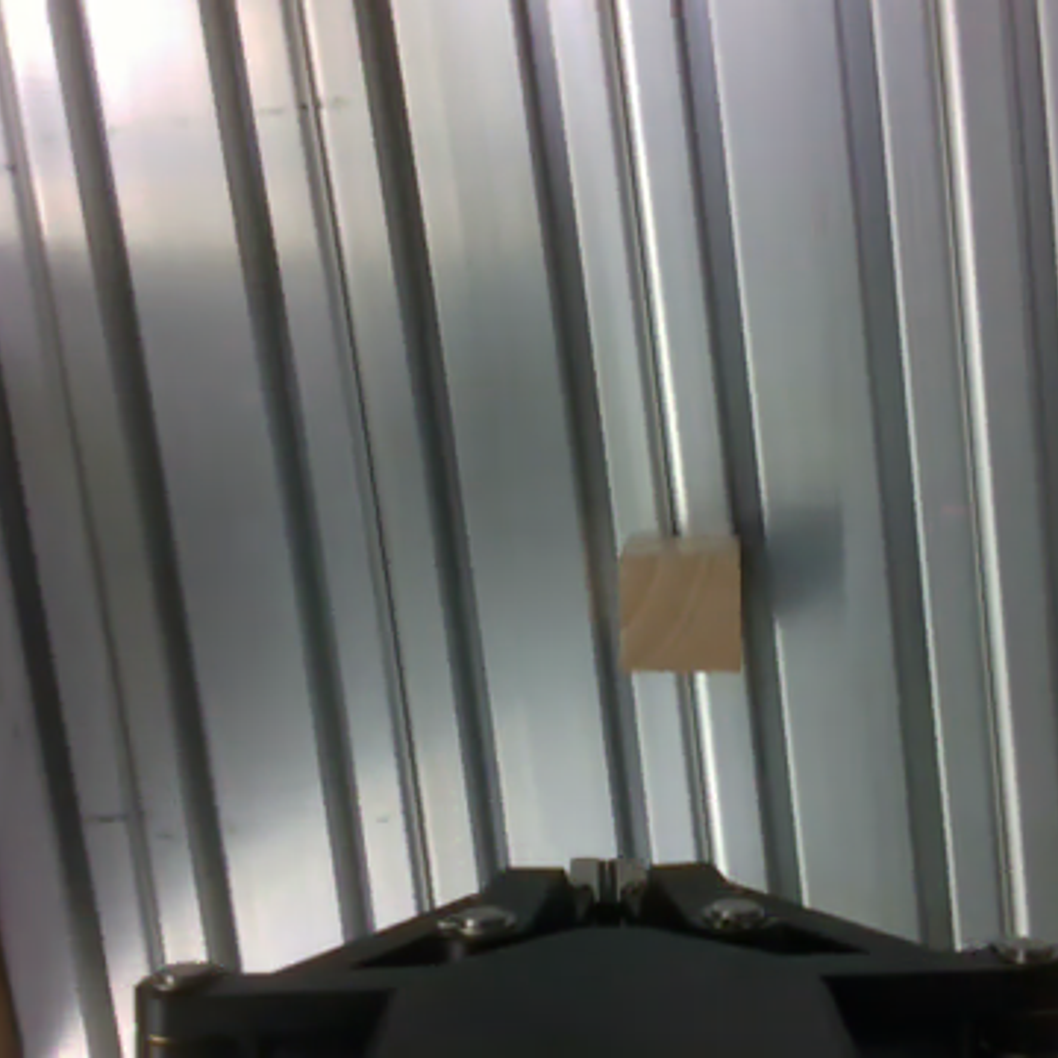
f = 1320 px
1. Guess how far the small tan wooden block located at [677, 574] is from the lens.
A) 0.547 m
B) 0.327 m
B) 0.327 m
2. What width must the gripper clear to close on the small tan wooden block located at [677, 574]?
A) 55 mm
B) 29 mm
B) 29 mm
